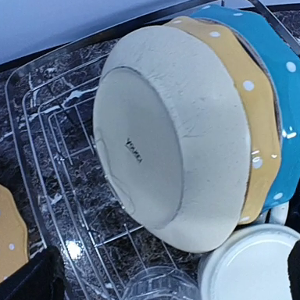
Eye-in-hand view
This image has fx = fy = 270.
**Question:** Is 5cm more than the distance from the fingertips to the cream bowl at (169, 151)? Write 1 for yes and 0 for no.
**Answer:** 0

